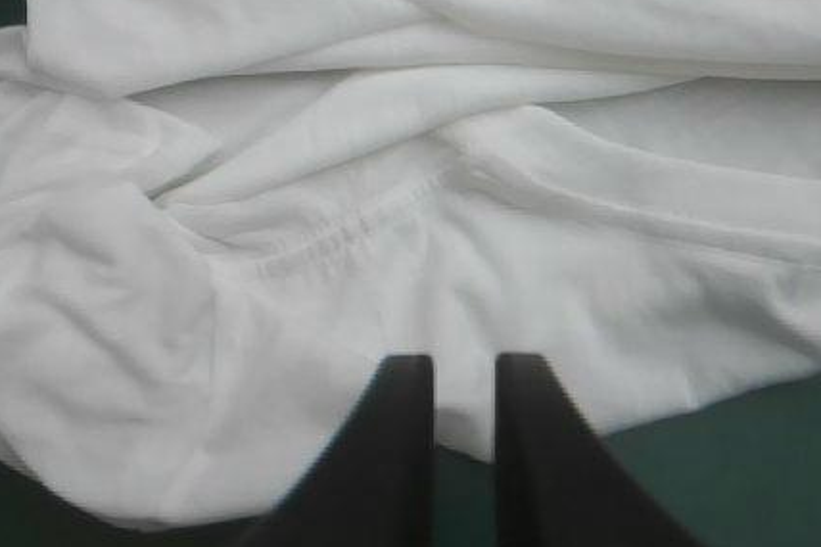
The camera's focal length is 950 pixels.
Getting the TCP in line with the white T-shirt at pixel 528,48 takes 2.0 cm to the right and 0.5 cm up.
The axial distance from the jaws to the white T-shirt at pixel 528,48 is 18.2 cm.
